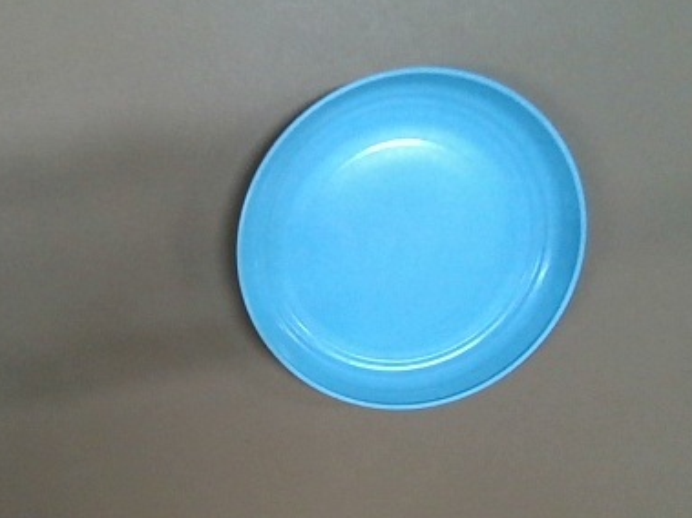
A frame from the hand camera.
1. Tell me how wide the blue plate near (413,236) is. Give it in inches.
About 7.8 in.
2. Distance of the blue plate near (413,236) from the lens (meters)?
About 0.418 m.
